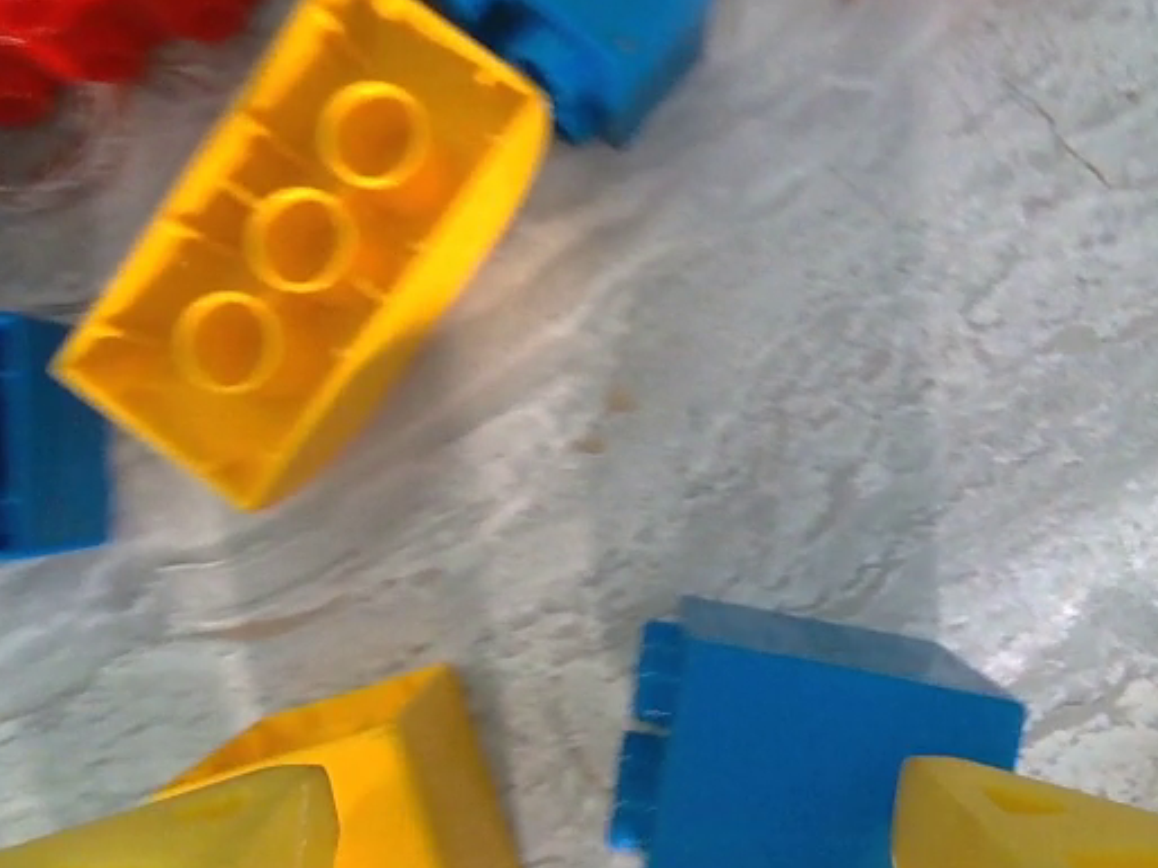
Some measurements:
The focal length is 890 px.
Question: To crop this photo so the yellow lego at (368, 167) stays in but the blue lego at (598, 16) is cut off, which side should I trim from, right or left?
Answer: right

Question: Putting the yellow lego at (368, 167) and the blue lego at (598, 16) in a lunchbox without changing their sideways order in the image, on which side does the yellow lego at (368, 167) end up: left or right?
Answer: left

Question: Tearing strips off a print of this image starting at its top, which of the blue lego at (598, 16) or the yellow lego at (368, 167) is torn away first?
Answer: the blue lego

